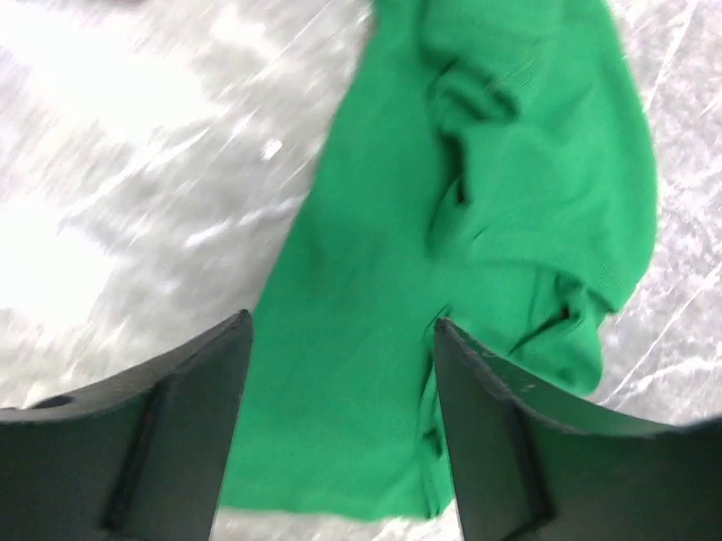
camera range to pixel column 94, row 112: 7.9 inches
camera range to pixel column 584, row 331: 12.9 inches
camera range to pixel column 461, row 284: 11.9 inches
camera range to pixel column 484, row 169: 9.3 inches
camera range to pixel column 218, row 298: 9.7 inches
